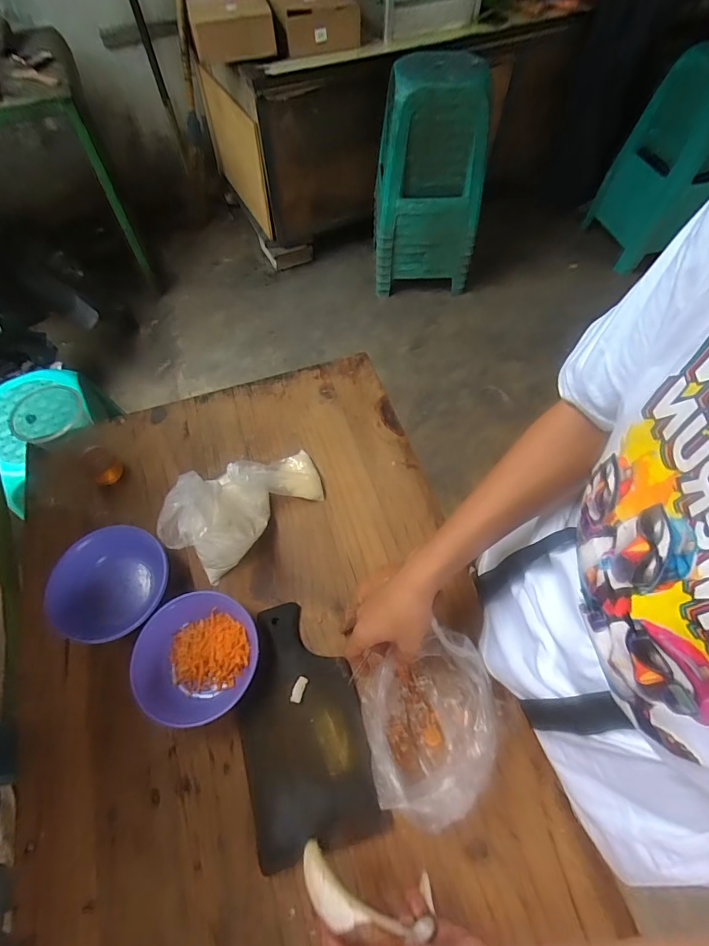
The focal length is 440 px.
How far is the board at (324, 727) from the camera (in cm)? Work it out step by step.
Endpoints: (264, 610), (326, 850)
Real size: about 29.0 cm
Size in the image = sqrt((326 - 264)^2 + (850 - 610)^2) = 248 px
Depth = focal length * real size / size in the image = 440 * 29.0 / 248 = 51.5 cm
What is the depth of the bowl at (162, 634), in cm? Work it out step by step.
Endpoints: (193, 591), (193, 727)
Real size: about 16.7 cm
Size in the image = 727 - 591 = 136 px
Depth = focal length * real size / size in the image = 440 * 16.7 / 136 = 54.0 cm
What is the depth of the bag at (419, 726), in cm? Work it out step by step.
Endpoints: (433, 621), (467, 814)
Real size: about 22.0 cm
Size in the image = sqrt((467 - 433)^2 + (814 - 621)^2) = 196 px
Depth = focal length * real size / size in the image = 440 * 22.0 / 196 = 49.4 cm
